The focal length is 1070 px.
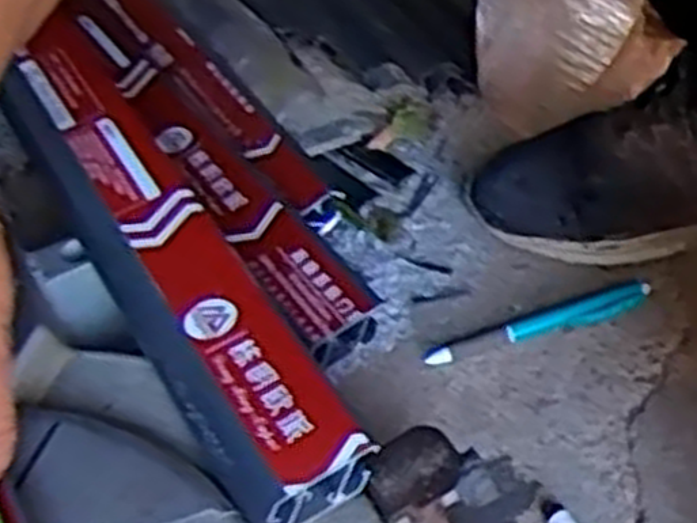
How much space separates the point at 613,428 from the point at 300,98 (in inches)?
12.28

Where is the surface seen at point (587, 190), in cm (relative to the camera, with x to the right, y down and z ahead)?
(13.3, -4.0, 58.9)

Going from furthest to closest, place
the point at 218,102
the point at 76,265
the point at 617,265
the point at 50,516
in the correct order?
the point at 218,102 > the point at 617,265 > the point at 76,265 > the point at 50,516

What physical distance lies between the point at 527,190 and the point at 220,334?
235 mm

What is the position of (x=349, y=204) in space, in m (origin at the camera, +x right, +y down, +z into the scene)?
(0.003, -0.034, 0.669)

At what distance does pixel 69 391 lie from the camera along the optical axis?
1.635 feet

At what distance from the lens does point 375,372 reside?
59.4cm

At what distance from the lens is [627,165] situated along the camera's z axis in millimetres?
584

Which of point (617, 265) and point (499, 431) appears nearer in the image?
point (499, 431)

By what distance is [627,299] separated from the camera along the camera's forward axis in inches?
23.20

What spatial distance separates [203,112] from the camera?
0.70m

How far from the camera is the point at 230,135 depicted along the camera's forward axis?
685 mm

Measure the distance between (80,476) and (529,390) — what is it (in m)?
0.23

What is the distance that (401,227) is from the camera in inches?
26.14

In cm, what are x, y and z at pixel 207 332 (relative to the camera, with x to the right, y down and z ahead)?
(-5.7, 3.0, 46.6)

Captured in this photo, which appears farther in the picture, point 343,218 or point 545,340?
point 343,218

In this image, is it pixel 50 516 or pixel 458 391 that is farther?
pixel 458 391

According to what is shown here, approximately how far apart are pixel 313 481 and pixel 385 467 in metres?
0.03

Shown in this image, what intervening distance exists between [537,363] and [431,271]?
94 mm

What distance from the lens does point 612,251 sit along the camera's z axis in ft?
2.00

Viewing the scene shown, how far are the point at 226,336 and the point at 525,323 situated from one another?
0.19 meters

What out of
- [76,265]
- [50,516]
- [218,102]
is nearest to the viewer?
[50,516]

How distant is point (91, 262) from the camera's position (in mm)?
540
